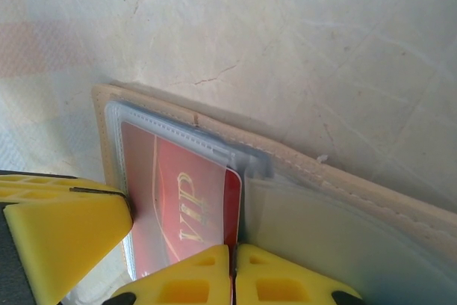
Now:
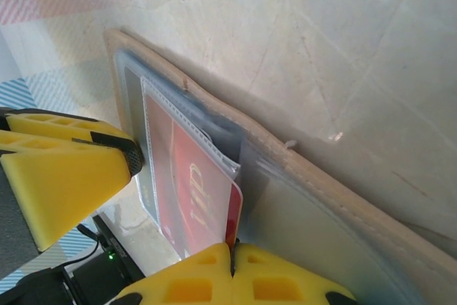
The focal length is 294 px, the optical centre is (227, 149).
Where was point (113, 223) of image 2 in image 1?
[69, 300]
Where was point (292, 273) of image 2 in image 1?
on the gripper
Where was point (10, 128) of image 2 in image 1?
out of view
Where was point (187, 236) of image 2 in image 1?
out of view
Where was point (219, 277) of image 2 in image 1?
on the gripper
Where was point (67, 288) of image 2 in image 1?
out of view
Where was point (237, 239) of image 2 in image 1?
on the gripper
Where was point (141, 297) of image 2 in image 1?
on the gripper
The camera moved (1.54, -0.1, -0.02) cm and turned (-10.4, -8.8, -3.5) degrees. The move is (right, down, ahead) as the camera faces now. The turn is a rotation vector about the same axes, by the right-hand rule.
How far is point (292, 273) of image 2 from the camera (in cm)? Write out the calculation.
In image 1: it moves with the camera, so can't triangulate
Depth ~ 7.0 cm
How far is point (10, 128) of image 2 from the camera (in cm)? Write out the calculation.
In image 1: out of view, so can't triangulate
Depth ~ 13.5 cm
